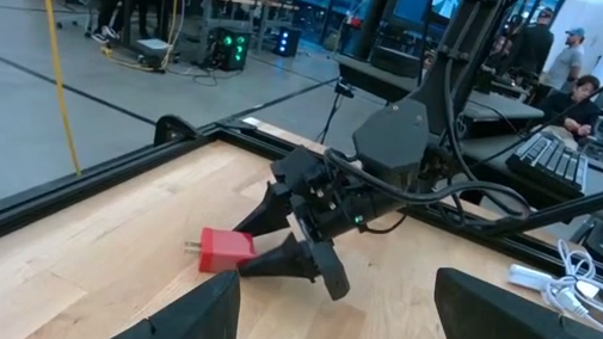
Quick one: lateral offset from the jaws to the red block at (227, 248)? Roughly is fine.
Left: 9 cm
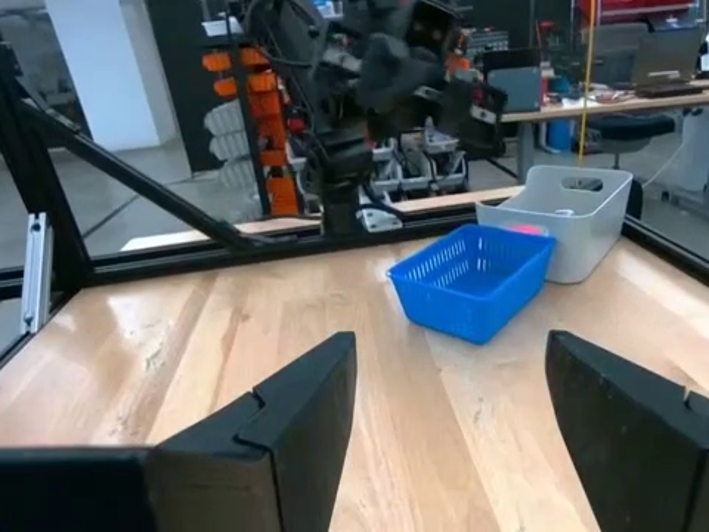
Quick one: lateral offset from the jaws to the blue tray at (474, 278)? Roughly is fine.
Right: 7 cm
